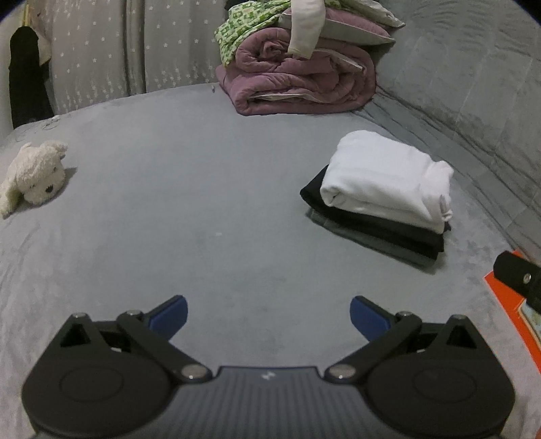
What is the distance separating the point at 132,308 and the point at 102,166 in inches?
16.13

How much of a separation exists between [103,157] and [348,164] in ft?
1.856

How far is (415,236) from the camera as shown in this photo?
0.917 feet

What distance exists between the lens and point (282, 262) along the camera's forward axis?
1.009 ft

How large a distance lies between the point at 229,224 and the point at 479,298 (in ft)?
1.258

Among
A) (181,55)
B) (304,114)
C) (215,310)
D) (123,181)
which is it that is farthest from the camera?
(181,55)

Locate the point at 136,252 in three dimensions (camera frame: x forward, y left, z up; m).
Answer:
(0.303, 0.177, -0.018)

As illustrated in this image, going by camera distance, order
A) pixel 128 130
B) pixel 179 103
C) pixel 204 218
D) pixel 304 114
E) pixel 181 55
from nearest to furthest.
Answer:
pixel 204 218 → pixel 128 130 → pixel 304 114 → pixel 179 103 → pixel 181 55

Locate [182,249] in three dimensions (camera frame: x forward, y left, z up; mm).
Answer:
(313, 112, -14)

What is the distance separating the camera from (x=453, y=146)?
0.491m

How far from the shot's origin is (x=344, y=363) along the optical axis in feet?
0.209

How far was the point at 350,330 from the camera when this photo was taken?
0.243 metres

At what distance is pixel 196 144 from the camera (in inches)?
21.59

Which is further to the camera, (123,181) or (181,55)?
(181,55)

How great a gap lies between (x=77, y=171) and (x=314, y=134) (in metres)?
0.612

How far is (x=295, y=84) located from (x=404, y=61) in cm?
38.6

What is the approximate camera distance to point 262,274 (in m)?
0.293

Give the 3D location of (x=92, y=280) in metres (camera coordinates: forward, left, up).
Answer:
(0.264, 0.228, -0.053)

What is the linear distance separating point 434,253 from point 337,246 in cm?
13.5

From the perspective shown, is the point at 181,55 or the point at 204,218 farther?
the point at 181,55

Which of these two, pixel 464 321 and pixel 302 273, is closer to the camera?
pixel 464 321

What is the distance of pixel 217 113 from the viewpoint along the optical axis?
72.7cm

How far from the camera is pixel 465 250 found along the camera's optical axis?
32.8cm
